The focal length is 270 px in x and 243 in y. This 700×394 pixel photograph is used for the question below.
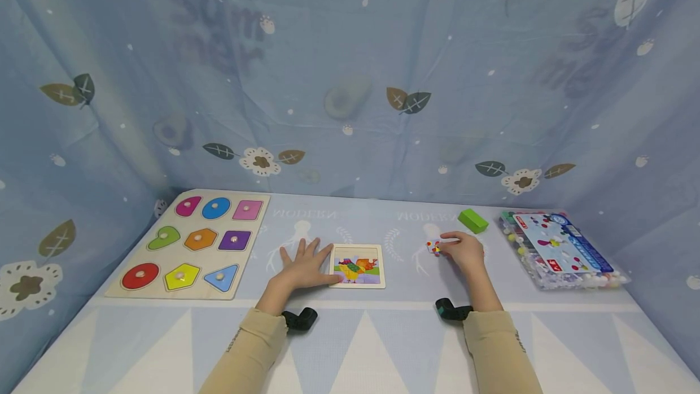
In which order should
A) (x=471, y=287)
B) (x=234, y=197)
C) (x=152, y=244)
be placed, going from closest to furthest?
(x=471, y=287), (x=152, y=244), (x=234, y=197)

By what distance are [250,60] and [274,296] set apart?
1.444ft

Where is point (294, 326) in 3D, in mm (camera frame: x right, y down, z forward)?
(-86, 223, 416)

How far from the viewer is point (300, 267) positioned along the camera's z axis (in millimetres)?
461

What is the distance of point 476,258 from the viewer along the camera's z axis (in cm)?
47.6

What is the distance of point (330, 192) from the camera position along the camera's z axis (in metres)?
0.697

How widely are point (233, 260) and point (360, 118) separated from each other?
0.407 m

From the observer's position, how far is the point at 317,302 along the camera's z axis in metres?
0.479

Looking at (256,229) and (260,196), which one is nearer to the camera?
(256,229)

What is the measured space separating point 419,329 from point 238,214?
46.9 cm

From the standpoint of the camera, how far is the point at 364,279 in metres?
0.518

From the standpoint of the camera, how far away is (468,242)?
0.510 meters

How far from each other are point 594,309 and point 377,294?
15.86 inches

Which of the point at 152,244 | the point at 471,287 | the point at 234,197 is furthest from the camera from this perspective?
the point at 234,197

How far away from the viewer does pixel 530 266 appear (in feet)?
1.785

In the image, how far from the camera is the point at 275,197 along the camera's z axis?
0.685 metres

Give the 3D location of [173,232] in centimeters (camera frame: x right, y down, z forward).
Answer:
(-38.2, 8.6, 57.9)

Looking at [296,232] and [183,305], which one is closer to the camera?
[183,305]

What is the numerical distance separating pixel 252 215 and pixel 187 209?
0.157m

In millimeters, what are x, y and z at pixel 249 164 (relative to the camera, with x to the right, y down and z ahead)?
(-239, -87, 637)

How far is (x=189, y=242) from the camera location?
565 millimetres

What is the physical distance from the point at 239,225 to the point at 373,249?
1.014ft

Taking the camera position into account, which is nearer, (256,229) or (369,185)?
(256,229)
